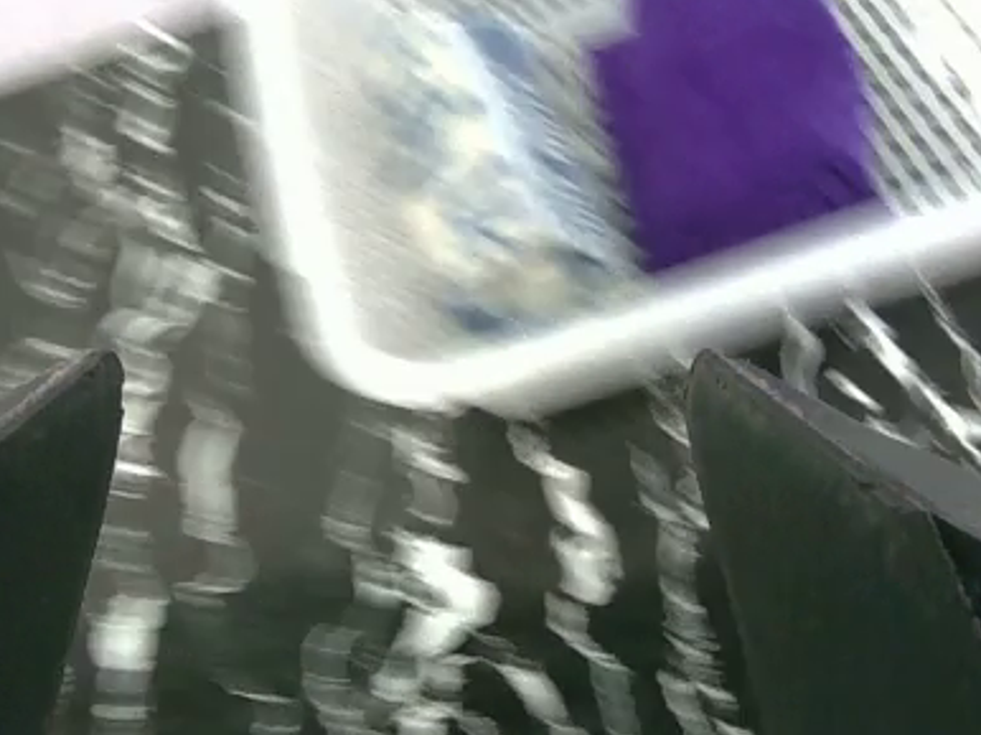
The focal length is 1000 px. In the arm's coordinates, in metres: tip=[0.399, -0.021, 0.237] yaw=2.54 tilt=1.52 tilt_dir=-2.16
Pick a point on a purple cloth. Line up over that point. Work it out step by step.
Purple cloth: at (733, 95)
Where the gripper would land: (594, 707)
Error right in the picture ~ 0.081 m
Error up in the picture ~ 0.182 m
Picture right, in the arm's axes = (cos(yaw), sin(yaw)) = (cos(2.54), sin(2.54)) = (-0.824, 0.566)
Picture up, in the arm's axes = (-sin(yaw), cos(yaw)) = (-0.566, -0.824)
Move = error right * picture right + error up * picture up = 0.081 * (-0.824, 0.566) + 0.182 * (-0.566, -0.824) = (-0.170, -0.104) m
Target = tip + move = (0.399, -0.021) + (-0.170, -0.104) = (0.229, -0.125) m
Distance to move = sqrt((-0.170)**2 + (-0.104)**2) = 0.199 m
Lined up before the move (within 0.02 m)? 0.199 >= 0.02, so no
